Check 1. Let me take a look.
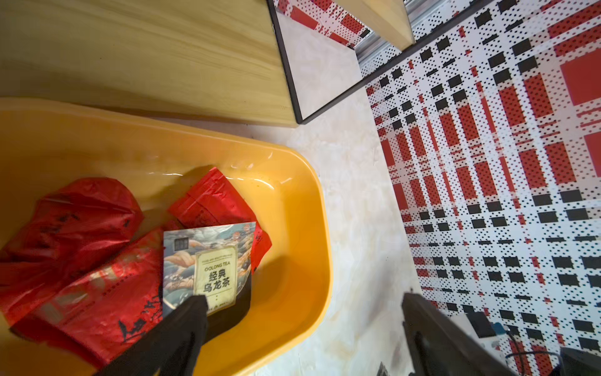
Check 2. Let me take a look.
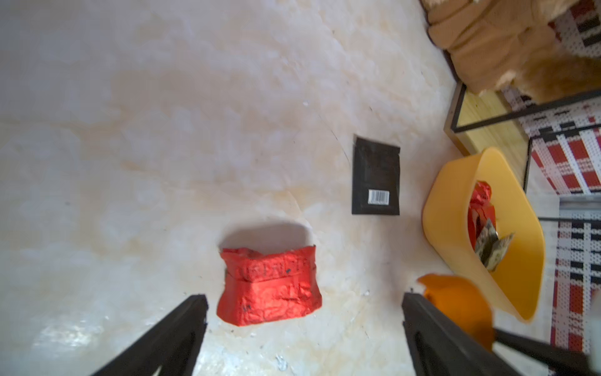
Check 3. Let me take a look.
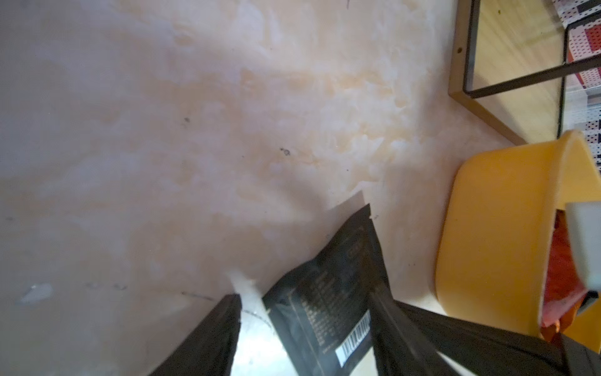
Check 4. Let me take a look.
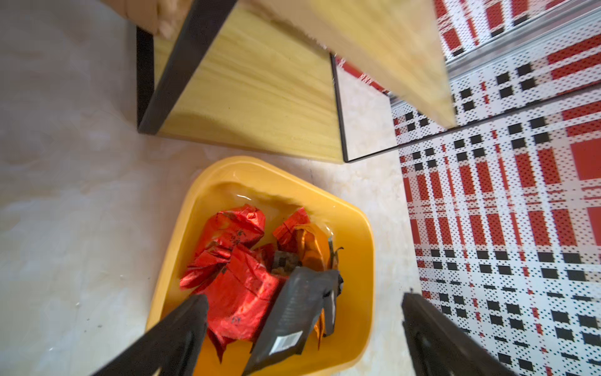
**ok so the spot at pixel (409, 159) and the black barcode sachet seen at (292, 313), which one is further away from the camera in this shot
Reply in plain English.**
The spot at pixel (409, 159) is the more distant one.

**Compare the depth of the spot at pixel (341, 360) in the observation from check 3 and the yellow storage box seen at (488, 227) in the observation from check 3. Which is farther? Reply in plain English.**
That would be the yellow storage box seen at (488, 227) in the observation from check 3.

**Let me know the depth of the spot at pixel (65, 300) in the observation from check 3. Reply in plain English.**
Around 0.070 metres.

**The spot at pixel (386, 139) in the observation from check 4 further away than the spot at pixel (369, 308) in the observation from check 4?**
Yep.

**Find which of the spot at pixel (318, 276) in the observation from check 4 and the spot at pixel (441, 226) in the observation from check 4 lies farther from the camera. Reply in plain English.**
The spot at pixel (441, 226) in the observation from check 4, it's more distant.

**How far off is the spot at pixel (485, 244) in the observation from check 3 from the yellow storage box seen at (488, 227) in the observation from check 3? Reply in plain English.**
Around 0.011 metres.

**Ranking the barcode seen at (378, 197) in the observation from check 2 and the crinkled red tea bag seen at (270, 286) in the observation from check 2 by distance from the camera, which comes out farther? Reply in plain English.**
The barcode lies farther out.

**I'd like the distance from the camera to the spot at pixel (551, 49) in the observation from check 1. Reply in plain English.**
Its depth is about 0.348 metres.

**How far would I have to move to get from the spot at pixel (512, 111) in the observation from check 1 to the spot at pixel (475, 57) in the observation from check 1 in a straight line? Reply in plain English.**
Around 0.120 metres, point to point.

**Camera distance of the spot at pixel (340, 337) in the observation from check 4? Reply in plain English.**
0.250 metres, roughly.

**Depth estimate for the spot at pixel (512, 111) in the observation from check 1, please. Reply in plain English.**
About 0.392 metres.

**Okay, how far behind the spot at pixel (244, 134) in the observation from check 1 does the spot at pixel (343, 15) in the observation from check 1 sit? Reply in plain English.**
The spot at pixel (343, 15) in the observation from check 1 sits 0.179 metres further back.

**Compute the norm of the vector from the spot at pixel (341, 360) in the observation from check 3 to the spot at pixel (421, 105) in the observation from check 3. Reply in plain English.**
~0.174 metres

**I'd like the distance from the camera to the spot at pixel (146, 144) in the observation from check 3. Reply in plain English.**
Around 0.079 metres.

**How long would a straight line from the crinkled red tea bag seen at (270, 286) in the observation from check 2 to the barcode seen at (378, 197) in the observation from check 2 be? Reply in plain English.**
roughly 0.171 metres

